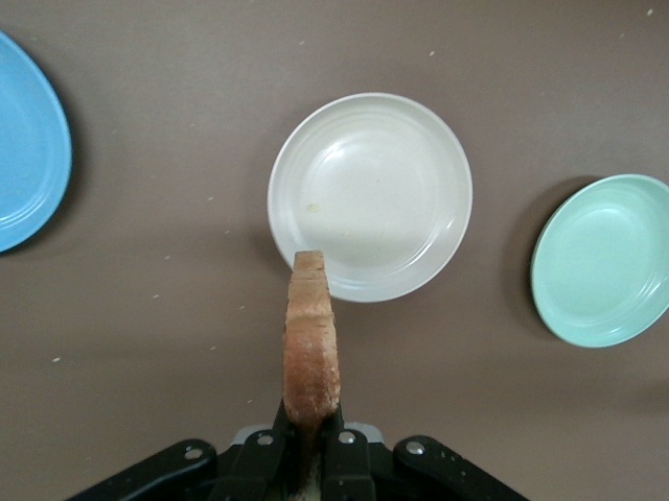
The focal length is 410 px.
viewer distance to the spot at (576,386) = 51.7 centimeters
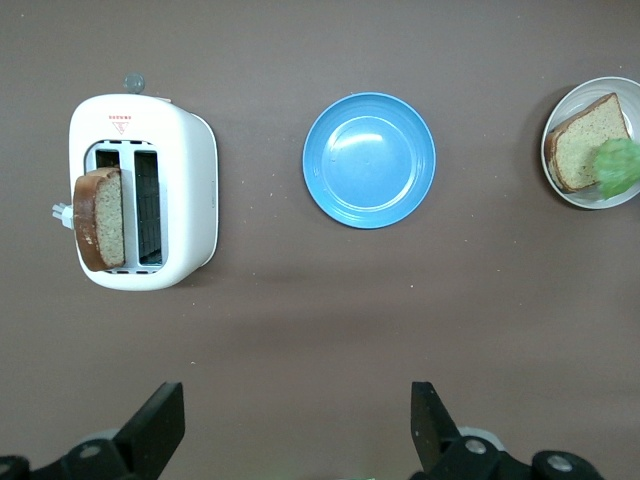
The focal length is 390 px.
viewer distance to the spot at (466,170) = 61.2 centimeters
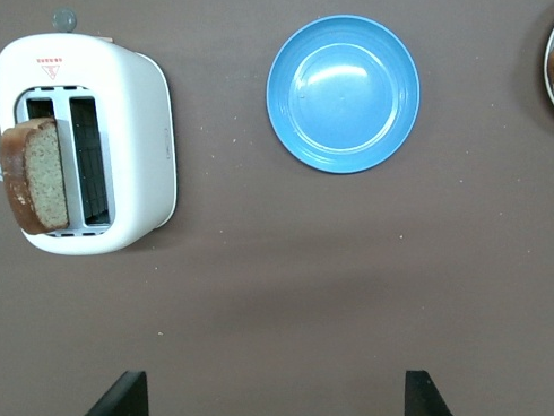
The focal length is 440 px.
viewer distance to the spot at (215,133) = 60.3 centimeters
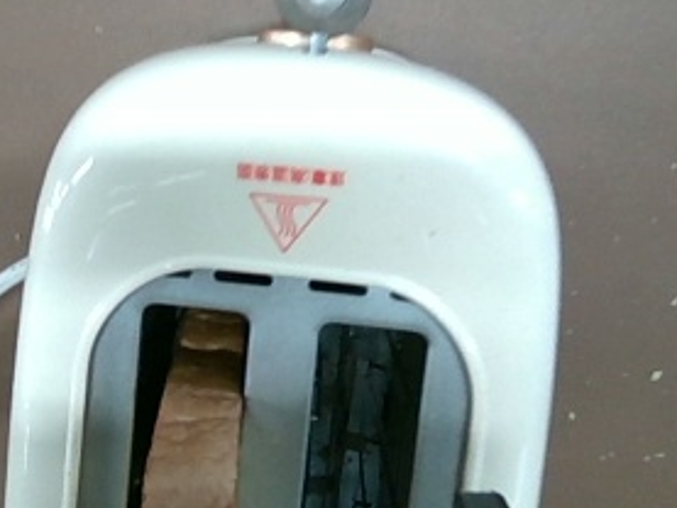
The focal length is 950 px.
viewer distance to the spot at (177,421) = 21.1 centimeters
